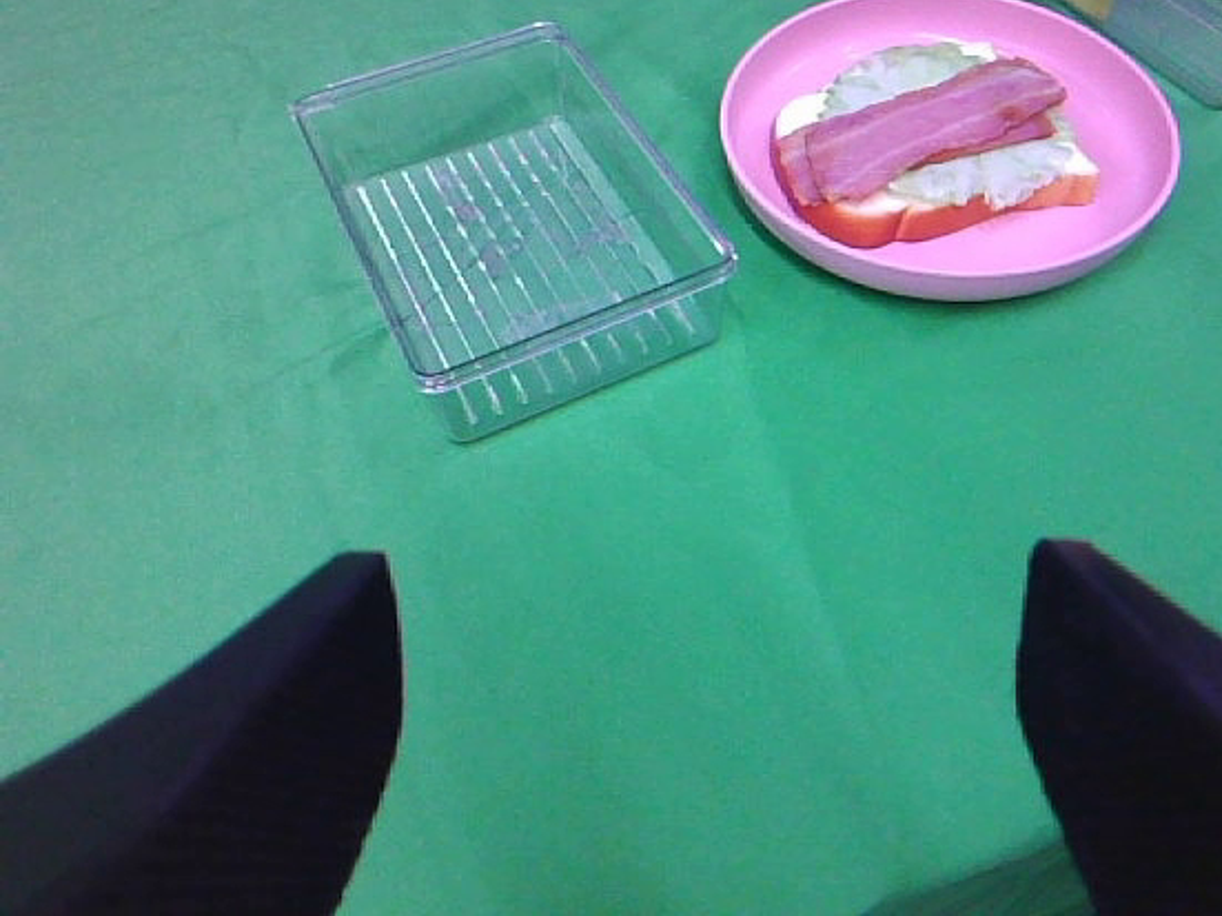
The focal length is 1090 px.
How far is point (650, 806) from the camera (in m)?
0.344
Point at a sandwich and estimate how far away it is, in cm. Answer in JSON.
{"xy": [928, 140], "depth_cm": 50.1}
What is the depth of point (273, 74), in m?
0.594
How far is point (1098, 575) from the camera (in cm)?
10.7
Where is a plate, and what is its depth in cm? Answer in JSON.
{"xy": [1023, 251], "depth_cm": 49.4}
